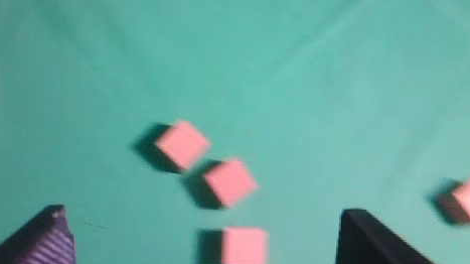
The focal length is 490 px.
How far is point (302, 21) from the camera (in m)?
0.49
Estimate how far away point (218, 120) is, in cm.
44.4
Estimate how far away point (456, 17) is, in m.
0.50
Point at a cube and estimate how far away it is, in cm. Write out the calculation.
Location: (244, 251)
Endpoints: (222, 248), (267, 248)
Apparent span = 267 - 222 = 45 px
Physical span ~ 3.5 cm
Distance from the camera = focal length * physical span / apparent span = 490 * 3.5 / 45 = 38.1 cm
